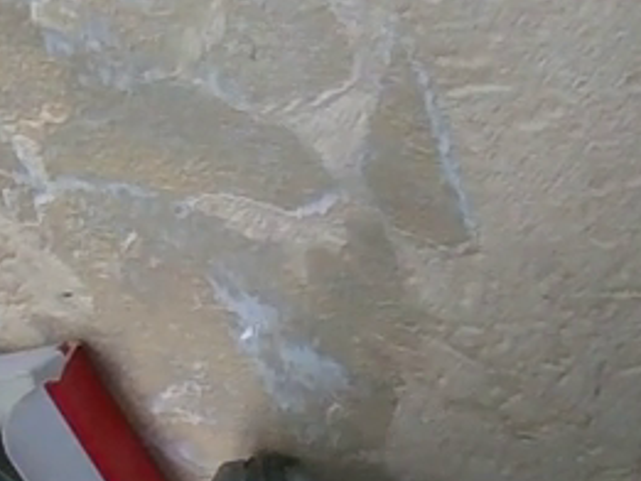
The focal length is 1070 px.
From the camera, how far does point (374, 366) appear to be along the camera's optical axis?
0.128 meters

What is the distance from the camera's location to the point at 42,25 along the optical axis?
0.119 meters

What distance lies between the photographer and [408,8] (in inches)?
3.95

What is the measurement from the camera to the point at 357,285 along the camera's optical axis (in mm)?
122

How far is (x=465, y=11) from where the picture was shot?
0.322 feet

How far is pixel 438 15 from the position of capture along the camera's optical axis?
0.327ft

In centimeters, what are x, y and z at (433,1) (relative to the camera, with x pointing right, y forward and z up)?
(1.0, 9.9, 2.1)

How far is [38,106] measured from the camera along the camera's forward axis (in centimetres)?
12.6

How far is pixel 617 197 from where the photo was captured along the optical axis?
10.2cm

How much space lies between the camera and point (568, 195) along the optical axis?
0.104m

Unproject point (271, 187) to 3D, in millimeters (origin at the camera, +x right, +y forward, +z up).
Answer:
(-6, 119, 6)

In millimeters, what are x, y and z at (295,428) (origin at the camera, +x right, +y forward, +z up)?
(-3, 140, -25)

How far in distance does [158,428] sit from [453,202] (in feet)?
0.213

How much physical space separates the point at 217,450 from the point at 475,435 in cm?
4.1
